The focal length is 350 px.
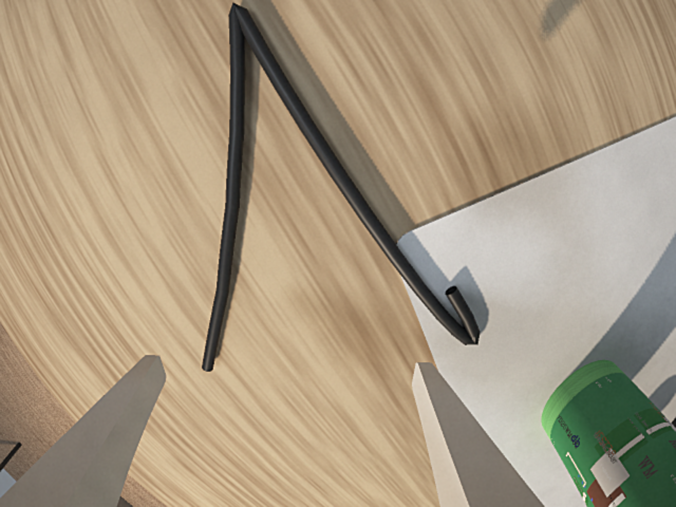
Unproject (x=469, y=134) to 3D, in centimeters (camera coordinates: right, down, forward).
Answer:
(5.5, -5.0, 13.3)

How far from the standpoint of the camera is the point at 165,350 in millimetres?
170

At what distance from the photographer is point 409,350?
6.53 inches

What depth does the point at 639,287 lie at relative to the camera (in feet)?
0.501

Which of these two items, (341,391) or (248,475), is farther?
(248,475)

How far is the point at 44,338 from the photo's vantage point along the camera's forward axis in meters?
0.173

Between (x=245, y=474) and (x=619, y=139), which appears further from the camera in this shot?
(x=245, y=474)

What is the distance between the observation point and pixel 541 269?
15.0 cm

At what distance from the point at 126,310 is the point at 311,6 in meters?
0.172

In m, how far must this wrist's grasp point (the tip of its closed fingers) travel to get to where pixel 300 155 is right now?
0.087

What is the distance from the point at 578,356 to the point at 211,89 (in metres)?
0.237

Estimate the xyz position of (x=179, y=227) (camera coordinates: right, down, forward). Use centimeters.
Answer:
(-7.2, -1.2, 14.8)

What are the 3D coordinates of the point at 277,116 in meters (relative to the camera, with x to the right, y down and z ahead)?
(-0.025, -0.055, 0.133)

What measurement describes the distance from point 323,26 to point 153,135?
0.285 feet

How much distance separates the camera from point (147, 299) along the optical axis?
0.525 feet

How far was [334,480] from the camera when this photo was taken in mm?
201

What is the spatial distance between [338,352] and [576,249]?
5.13 inches

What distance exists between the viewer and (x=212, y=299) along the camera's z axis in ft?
0.521

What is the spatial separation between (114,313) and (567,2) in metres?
0.282

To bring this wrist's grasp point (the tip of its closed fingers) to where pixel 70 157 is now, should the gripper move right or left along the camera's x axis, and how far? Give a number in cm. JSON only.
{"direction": "left", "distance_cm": 12.2}

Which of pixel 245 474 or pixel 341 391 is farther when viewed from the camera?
pixel 245 474

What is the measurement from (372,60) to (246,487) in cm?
27.2

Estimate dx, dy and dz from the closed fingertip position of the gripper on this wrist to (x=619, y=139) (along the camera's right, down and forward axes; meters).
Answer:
(0.156, -0.090, 0.040)

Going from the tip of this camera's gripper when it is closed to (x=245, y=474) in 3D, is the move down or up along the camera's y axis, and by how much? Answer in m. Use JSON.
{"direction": "down", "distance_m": 0.120}

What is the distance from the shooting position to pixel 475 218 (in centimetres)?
14.3
